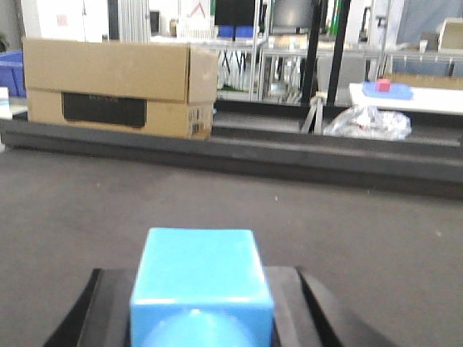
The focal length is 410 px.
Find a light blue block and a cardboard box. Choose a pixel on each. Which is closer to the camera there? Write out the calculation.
Light blue block: at (201, 299), depth ≈ 8.5 cm
Cardboard box: at (136, 87), depth ≈ 100.8 cm
Depths: 8.5 < 100.8
Closer to the camera: light blue block
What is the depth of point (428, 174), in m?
0.857
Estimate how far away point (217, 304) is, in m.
0.084
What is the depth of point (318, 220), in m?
0.782
